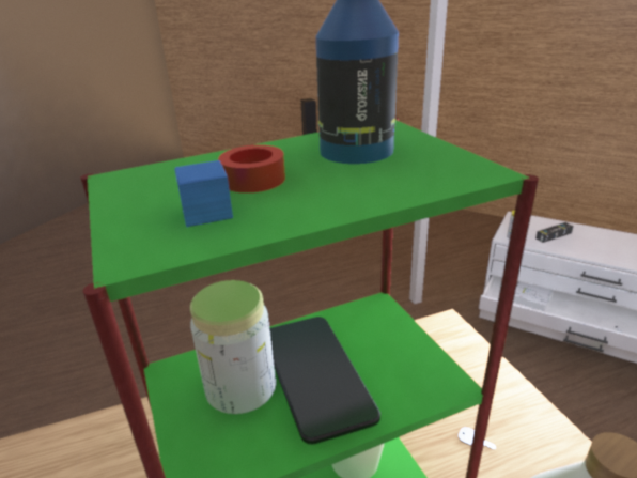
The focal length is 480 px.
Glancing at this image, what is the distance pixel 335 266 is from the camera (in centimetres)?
275.3

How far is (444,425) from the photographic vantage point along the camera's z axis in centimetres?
67.7

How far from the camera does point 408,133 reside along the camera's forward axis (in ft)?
1.426

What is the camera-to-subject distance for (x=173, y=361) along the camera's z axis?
1.594 feet

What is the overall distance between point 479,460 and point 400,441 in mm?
176

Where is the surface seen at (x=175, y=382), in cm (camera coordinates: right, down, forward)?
(-14.1, 14.0, 46.2)

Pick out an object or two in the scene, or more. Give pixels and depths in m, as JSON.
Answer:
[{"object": "cube", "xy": [204, 193], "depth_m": 0.287}, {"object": "jar", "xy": [233, 345], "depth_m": 0.382}, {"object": "phone", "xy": [320, 382], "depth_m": 0.447}]

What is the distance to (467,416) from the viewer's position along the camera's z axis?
2.260 feet

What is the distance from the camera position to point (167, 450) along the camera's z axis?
0.395 meters

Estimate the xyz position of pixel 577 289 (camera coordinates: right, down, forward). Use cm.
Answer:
(105.3, 20.4, 203.5)

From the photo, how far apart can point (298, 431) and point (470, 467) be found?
7.84 inches

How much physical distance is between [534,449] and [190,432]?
466 mm

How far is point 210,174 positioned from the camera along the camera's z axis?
11.38 inches

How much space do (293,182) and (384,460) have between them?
0.433 metres

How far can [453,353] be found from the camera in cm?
79.8
